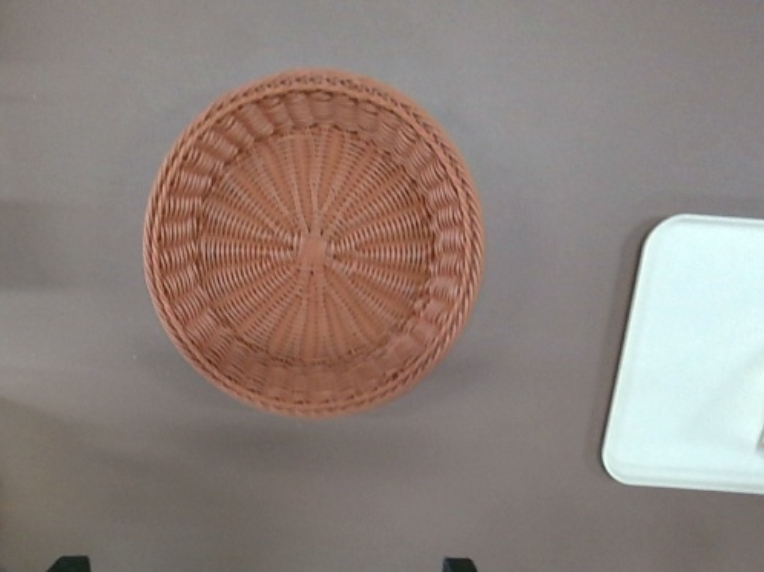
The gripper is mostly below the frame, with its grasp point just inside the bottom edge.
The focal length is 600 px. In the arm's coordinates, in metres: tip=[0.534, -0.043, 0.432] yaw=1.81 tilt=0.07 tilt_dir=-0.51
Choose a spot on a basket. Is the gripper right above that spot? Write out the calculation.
Basket: pixel (315, 239)
Spot straight below the gripper: (321, 336)
Offset right in the image ≈ -0.005 m
Offset up in the image ≈ 0.091 m
Image right, in the arm's axes = (cos(yaw), sin(yaw)) = (cos(1.81), sin(1.81)) = (-0.237, 0.972)
Image up, in the arm's axes = (-sin(yaw), cos(yaw)) = (-0.972, -0.237)
Move = offset right × image right + offset up × image up = -0.005 × (-0.237, 0.972) + 0.091 × (-0.972, -0.237) = (-0.087, -0.026) m
New position = tip + move = (0.534, -0.043) + (-0.087, -0.026) = (0.447, -0.069) m
Length of the move = √((-0.087)² + (-0.026)²) = 0.091 m
Lined up (within 0.02 m)? 0.091 ≥ 0.02, so no
